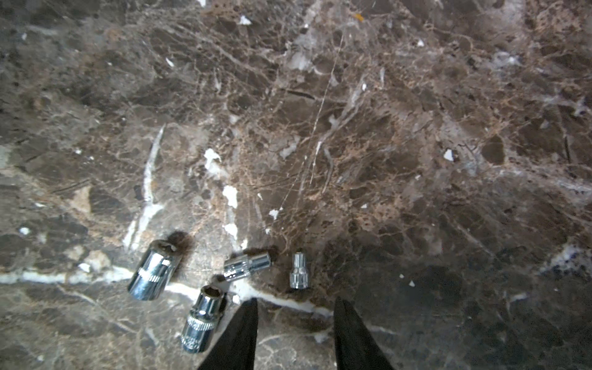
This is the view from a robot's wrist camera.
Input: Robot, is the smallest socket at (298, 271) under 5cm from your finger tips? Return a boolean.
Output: True
